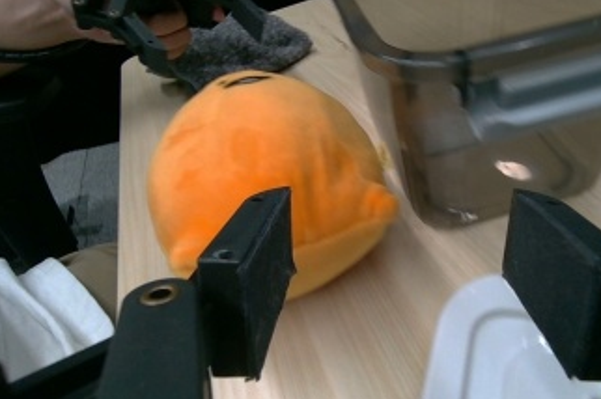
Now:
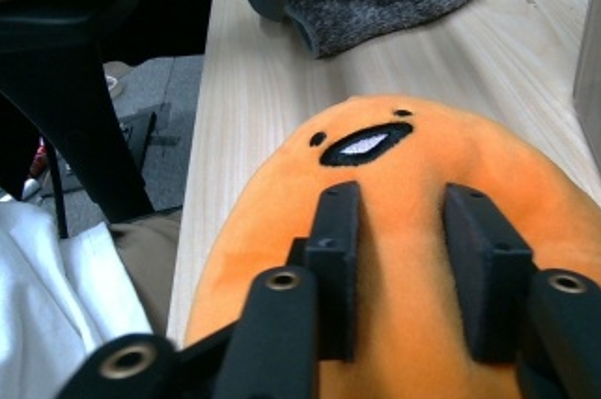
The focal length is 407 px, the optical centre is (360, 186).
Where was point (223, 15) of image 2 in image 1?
[131, 90]
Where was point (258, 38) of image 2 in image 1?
[161, 99]
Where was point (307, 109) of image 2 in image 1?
hidden
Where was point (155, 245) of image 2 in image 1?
[98, 257]
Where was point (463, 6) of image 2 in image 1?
[303, 57]
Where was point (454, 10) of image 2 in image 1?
[297, 60]
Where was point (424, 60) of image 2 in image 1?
hidden
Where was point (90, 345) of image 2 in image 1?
[56, 330]
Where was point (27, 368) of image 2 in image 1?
[8, 343]
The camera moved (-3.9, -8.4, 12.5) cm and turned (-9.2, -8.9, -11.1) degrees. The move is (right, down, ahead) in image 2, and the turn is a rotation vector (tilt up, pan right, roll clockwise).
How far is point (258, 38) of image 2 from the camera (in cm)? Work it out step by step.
In image 1: (161, 99)
Lens distortion: small
With the camera's turn undone = (161, 99) rotated by (9.2, 8.9, 11.1) degrees = (252, 4)
Disparity in y = 4 - 38 = -34 px
Pixels from centre = 4 - 186 = -182 px
Depth = (focal length * move down - pixels from centre * move ahead) / disparity = (407 * (-8.4) - (-182) * 12.5) / (-34) = (-3418.8 - (-2275)) / (-34) = -1143.8 / (-34) = 33.6 cm
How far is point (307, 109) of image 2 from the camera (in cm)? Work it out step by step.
In image 1: hidden, so can't triangulate
Estimated depth ~ 26.9 cm
